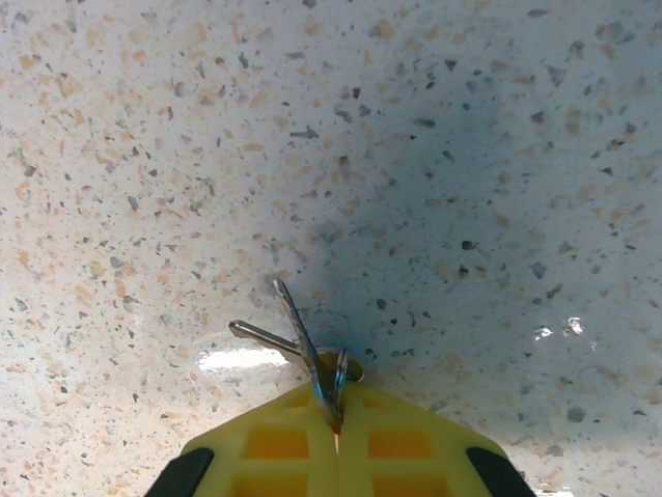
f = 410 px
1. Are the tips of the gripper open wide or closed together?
Closed together
2. Checking: how far is the key @ (300, 323) from my camera right now in millimetres?
Approximately 89 mm.
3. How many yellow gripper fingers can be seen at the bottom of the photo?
There are two yellow gripper fingers.
4. Tell me the distance between the camera and the point at (161, 213). Measure in millimetres.
Approximately 89 mm.
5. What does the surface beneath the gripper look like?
Pale and shiny with speckles
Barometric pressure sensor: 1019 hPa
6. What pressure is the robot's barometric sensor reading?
The barometric sensor is reading 1019 hPa.
